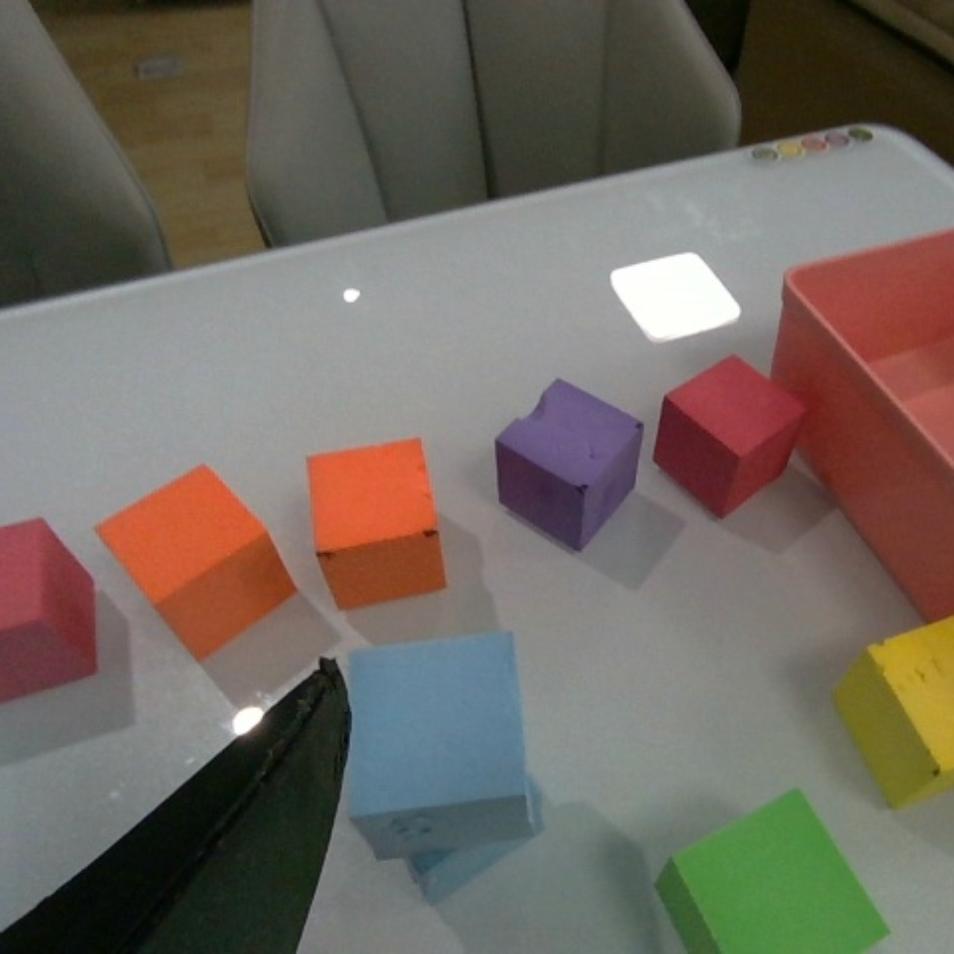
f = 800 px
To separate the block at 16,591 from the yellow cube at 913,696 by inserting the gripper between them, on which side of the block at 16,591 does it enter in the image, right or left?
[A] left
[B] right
[B] right
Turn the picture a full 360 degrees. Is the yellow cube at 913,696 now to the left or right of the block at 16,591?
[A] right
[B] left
[A] right
